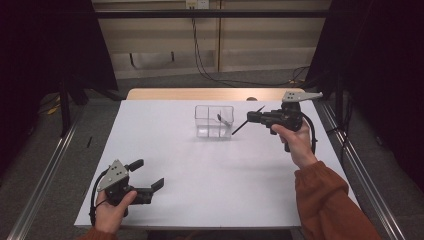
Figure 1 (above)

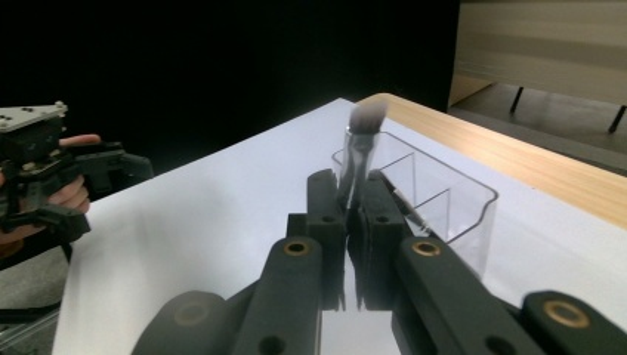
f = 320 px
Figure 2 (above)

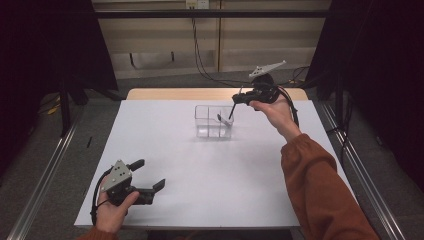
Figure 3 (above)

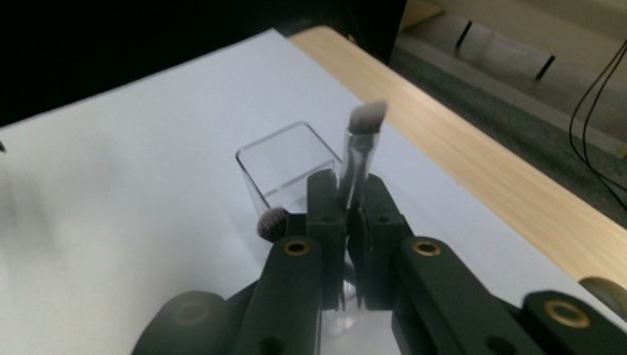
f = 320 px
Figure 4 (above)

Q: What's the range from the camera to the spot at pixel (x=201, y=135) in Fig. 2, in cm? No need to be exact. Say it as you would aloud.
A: Ninety-five centimetres.
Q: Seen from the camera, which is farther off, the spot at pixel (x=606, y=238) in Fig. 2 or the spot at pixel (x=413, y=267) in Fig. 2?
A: The spot at pixel (x=606, y=238) in Fig. 2.
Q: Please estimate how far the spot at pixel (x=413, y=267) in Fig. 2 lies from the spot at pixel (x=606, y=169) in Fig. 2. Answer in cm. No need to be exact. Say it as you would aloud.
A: One hundred sixty-one centimetres.
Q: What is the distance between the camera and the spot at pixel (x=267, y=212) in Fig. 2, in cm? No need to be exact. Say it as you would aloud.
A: Forty-one centimetres.
